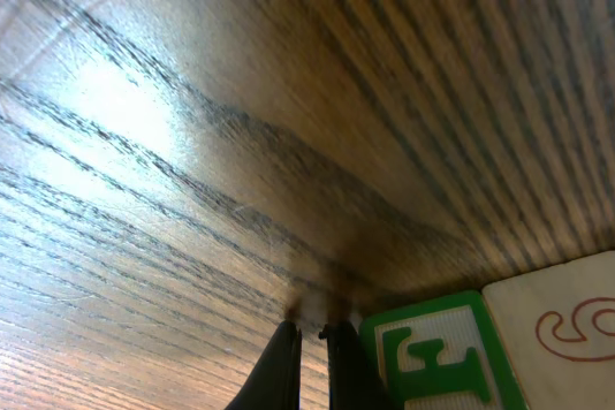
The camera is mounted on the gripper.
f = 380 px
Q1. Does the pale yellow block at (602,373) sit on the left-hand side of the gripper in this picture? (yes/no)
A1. No

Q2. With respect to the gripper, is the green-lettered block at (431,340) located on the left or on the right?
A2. Right

